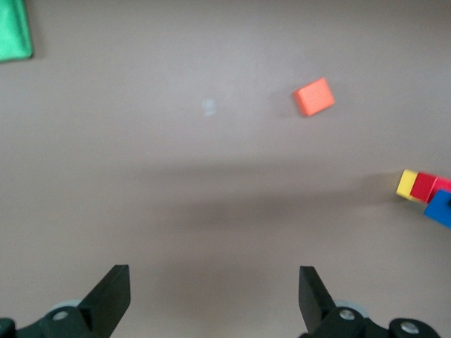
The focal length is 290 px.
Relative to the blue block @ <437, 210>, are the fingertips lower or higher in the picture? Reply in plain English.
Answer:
In the picture, the fingertips appear lower than the blue block @ <437, 210>.
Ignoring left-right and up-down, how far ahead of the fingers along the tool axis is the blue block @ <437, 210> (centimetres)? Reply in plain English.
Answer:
Measured along the approach axis, the fingertips are short of the blue block @ <437, 210> by 27.5 cm.
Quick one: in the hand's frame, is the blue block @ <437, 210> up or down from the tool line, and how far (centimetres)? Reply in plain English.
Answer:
For the arm to point straight at the blue block @ <437, 210>, its up/down shift in the gripper frame is 3.5 cm down.
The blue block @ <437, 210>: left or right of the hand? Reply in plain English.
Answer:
Relative to my fingers, the blue block @ <437, 210> is on my right.
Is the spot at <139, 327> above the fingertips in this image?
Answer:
No.
